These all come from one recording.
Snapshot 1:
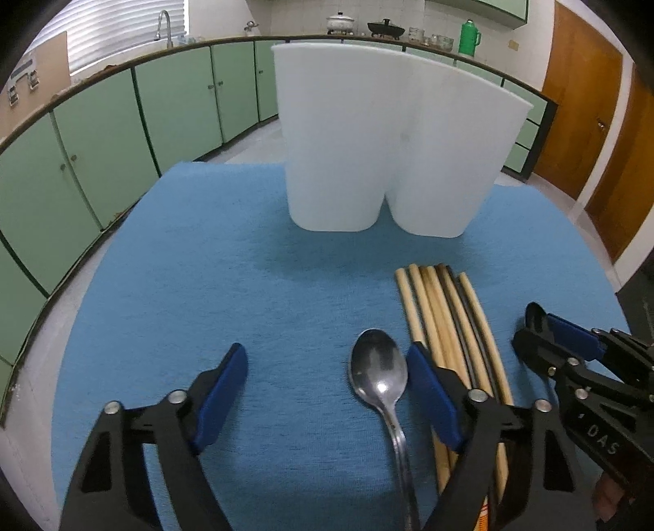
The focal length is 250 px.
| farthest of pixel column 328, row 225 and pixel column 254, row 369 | pixel column 328, row 225 |
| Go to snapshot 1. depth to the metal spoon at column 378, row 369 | 0.110 metres |
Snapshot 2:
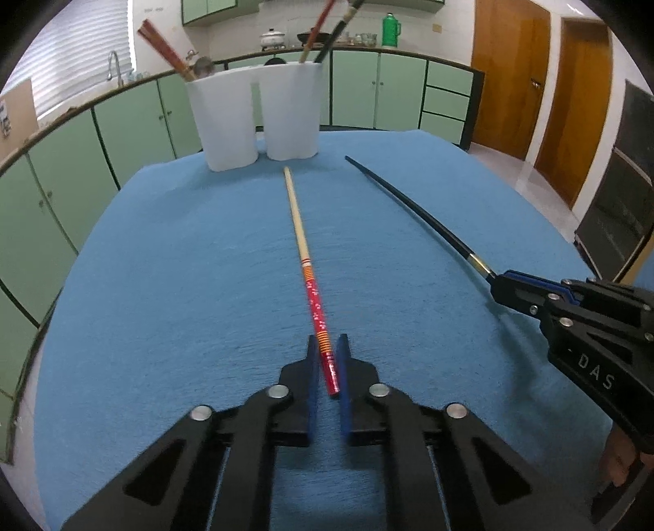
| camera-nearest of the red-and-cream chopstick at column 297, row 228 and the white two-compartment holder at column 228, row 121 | the red-and-cream chopstick |
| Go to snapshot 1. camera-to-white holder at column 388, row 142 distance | 0.114 metres |
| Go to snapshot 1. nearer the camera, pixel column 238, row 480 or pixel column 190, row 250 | pixel column 238, row 480 |
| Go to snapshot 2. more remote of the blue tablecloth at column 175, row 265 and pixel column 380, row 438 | the blue tablecloth at column 175, row 265 |
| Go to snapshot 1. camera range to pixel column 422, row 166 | 0.135 metres |
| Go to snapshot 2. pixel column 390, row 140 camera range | 0.341 metres |
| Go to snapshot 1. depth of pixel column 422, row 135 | 0.116 metres |
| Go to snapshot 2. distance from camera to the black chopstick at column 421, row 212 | 0.193 metres |
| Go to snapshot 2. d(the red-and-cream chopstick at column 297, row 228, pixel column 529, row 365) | 0.188 metres |
